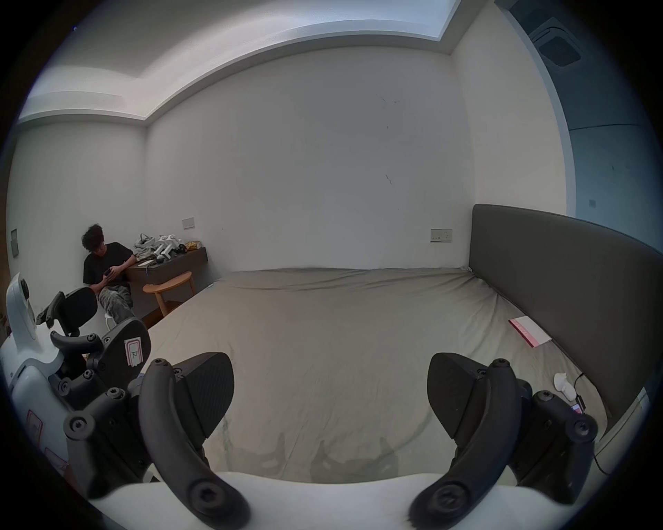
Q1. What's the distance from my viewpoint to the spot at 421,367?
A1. 0.534 metres.

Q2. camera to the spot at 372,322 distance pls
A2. 0.809 metres.

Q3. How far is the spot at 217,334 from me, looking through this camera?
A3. 0.760 metres.

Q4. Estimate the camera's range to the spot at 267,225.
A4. 1.434 metres.

